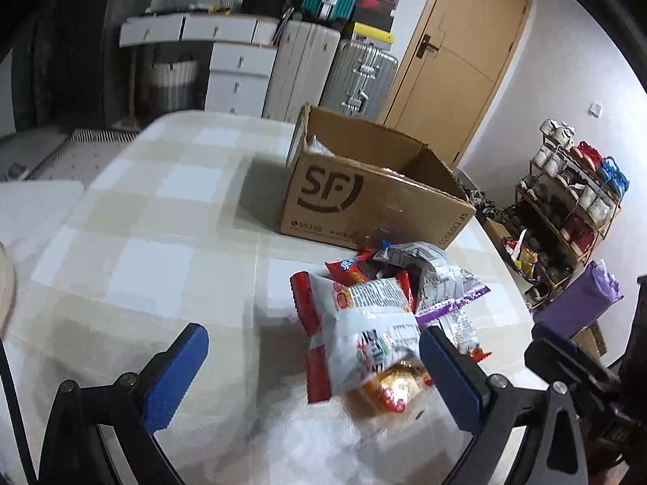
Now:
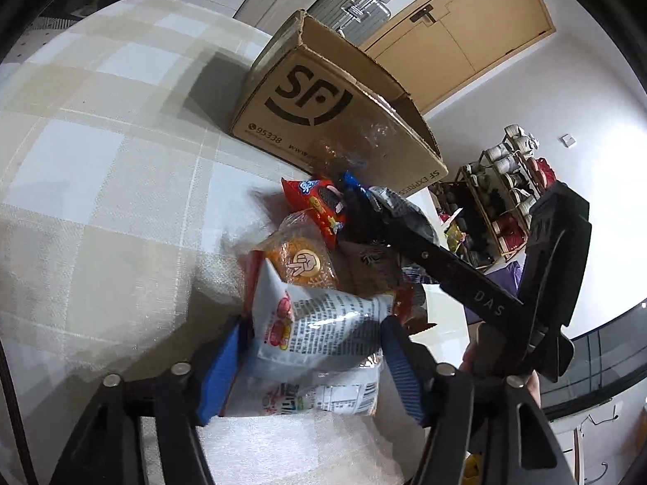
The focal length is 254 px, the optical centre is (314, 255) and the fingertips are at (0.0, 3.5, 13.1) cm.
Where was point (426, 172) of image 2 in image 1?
[455, 217]
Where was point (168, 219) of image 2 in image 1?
[239, 308]
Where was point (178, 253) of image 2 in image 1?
[251, 333]
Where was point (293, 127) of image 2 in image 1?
[326, 216]
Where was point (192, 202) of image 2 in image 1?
[257, 293]
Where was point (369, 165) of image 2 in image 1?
[403, 228]
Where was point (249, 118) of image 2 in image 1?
[290, 217]
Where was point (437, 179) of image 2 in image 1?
[469, 219]
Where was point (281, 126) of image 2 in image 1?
[317, 217]
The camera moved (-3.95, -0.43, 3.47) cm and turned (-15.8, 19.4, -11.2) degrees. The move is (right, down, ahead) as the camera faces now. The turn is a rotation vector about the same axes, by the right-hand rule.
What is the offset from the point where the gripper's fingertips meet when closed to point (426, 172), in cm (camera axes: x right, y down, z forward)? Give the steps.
Same point in image 1: (455, 217)
Lens distortion: too large to triangulate
Estimated depth: about 25.0 cm
Right of the camera: about 12.3 cm
Down from the camera: about -9.1 cm
From the fingertips = (right, down, depth) - fingertips = (12.3, -9.1, 25.0) - (0.0, 3.5, 13.1) = (12.3, -12.6, 11.9) cm
Would the fingertips close on that exact spot? no
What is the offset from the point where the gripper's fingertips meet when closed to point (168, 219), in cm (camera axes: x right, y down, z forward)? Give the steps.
Same point in image 1: (239, 308)
Lens distortion: too large to triangulate
Estimated depth: about 14.5 cm
Right of the camera: about -9.5 cm
Down from the camera: about -2.3 cm
From the fingertips = (right, down, depth) - fingertips = (-9.5, -2.3, 14.5) - (0.0, 3.5, 13.1) = (-9.5, -5.8, 1.4) cm
Would the fingertips close on that exact spot? no
